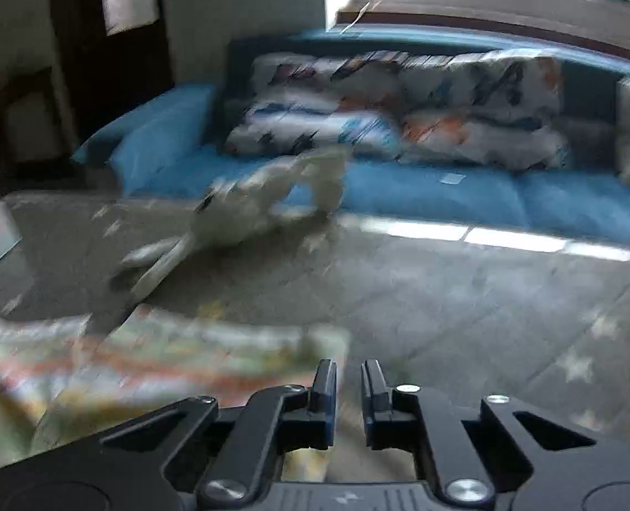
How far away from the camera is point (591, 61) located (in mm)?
1141

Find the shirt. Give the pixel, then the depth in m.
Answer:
(124, 363), 0.240 m

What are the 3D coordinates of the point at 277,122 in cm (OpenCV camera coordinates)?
(-13.1, -44.7, 133.6)

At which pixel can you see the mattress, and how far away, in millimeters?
(541, 341), 228 millimeters

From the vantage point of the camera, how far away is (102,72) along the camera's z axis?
2.077m

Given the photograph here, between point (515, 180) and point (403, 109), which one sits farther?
point (403, 109)

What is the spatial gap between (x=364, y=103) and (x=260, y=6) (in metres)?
0.671

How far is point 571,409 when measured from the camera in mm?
184

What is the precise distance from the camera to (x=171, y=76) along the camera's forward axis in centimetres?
180.0

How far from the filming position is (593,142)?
1.211 meters

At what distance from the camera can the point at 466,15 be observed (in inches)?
57.49

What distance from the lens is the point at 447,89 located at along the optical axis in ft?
4.160

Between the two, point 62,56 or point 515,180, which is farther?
point 62,56

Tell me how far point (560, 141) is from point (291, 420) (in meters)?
1.446

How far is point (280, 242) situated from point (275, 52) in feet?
4.580

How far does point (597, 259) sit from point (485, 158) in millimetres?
990

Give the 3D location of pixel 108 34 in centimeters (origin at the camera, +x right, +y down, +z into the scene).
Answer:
(-127.2, -134.0, 199.9)

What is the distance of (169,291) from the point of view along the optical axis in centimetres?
30.1

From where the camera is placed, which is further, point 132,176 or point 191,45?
point 191,45
